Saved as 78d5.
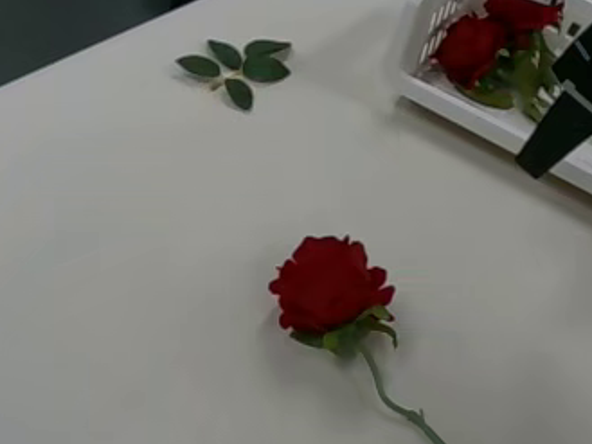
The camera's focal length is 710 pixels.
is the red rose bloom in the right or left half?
Right
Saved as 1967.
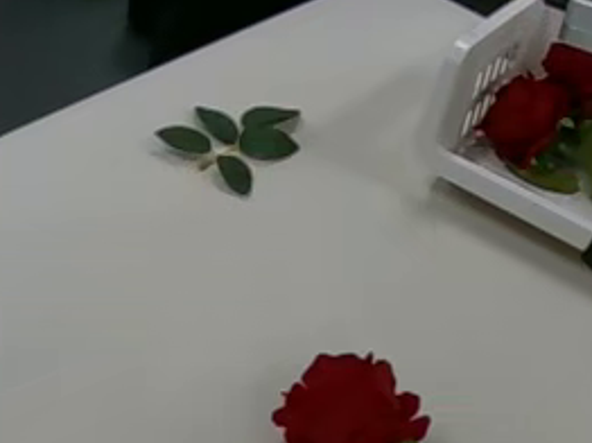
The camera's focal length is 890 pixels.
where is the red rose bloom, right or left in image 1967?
Right
